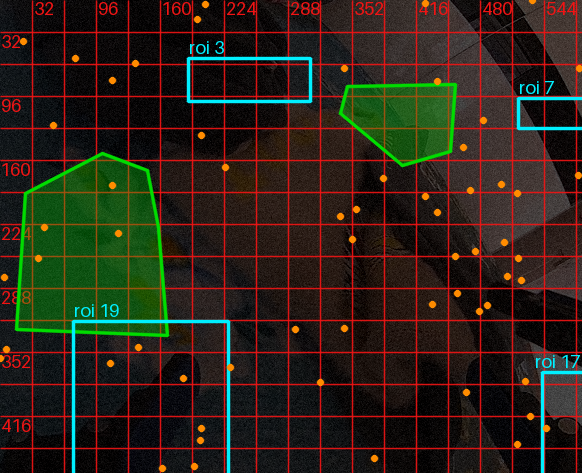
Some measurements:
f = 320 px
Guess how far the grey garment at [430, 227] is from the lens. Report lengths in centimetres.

About 28.4 cm.

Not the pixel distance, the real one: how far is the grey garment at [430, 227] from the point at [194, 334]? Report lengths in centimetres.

Approximately 22.7 cm.

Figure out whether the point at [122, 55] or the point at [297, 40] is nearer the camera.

It looks like the point at [122, 55] is nearer.

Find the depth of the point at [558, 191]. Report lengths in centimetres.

It's about 130.1 cm away.

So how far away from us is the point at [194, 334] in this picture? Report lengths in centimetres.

The depth is 16.3 cm.

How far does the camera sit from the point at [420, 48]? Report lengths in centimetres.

121.8 cm or so.

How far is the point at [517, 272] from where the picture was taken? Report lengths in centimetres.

The camera is 248.6 cm from the point at [517, 272].

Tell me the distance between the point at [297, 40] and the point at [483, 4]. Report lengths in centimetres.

110.7 cm

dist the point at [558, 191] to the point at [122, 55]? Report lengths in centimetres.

Looks like 192.1 cm.

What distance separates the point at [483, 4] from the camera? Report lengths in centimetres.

Around 102.2 cm.

